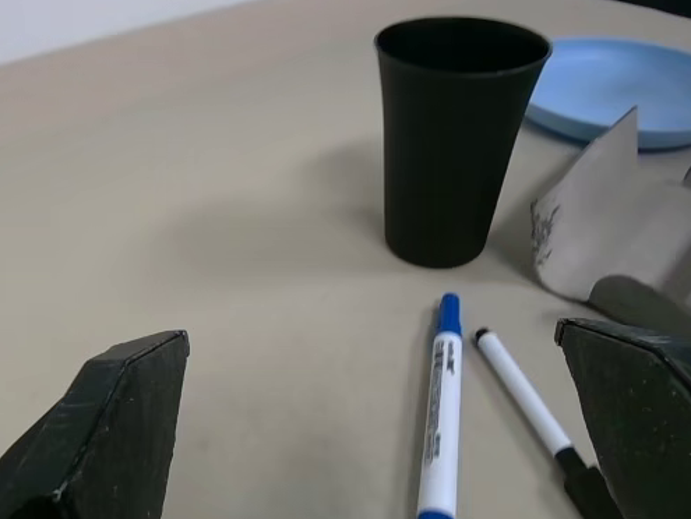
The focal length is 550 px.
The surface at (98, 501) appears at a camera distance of 6.2cm.
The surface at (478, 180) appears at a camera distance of 27.4cm.
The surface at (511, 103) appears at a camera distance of 24.8cm.
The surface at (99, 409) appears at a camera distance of 6.6cm.
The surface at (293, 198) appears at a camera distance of 35.0cm.
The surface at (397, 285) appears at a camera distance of 29.1cm.
